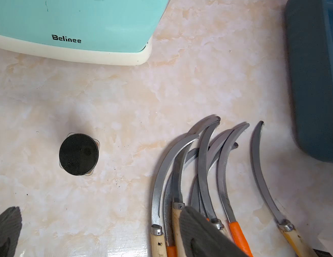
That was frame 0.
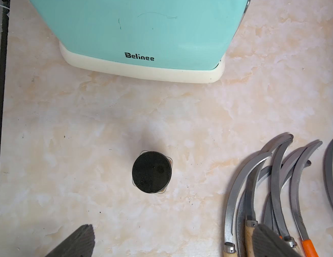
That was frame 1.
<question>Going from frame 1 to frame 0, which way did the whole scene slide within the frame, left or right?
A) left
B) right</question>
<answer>A) left</answer>
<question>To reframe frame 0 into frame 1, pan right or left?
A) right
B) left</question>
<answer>B) left</answer>
